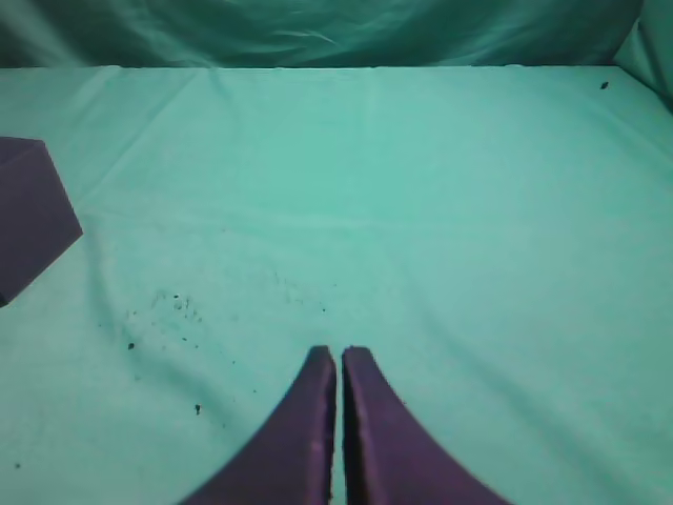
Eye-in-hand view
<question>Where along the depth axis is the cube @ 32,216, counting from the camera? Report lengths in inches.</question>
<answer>14.1 in</answer>
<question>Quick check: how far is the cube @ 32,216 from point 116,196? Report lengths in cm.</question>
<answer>9.6 cm</answer>
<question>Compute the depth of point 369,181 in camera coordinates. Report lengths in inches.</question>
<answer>17.6 in</answer>
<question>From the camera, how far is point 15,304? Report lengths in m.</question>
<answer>0.348 m</answer>
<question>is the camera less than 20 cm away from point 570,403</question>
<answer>No</answer>
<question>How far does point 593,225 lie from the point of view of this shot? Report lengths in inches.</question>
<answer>14.9 in</answer>
